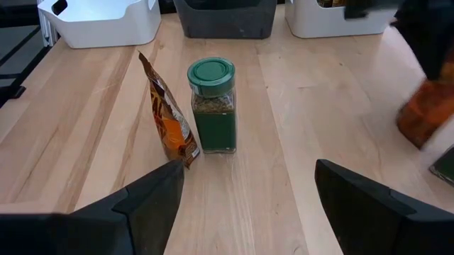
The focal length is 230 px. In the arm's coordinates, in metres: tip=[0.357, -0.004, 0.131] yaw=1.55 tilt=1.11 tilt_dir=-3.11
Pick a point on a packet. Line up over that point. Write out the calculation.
Packet: pixel (170, 121)
Where the gripper would land: (255, 251)
Error right in the picture ~ -0.070 m
Error up in the picture ~ 0.088 m
Picture right, in the arm's axes = (cos(yaw), sin(yaw)) = (cos(1.55), sin(1.55)) = (0.021, 1.000)
Picture up, in the arm's axes = (-sin(yaw), cos(yaw)) = (-1.000, 0.021)
Move = error right * picture right + error up * picture up = -0.070 * (0.021, 1.000) + 0.088 * (-1.000, 0.021) = (-0.089, -0.068) m
Goal = tip + move = (0.357, -0.004) + (-0.089, -0.068) = (0.268, -0.072) m
Length of the move = sqrt((-0.089)**2 + (-0.068)**2) = 0.112 m
Lined up before the move (within 0.02 m)? 0.112 >= 0.02, so no
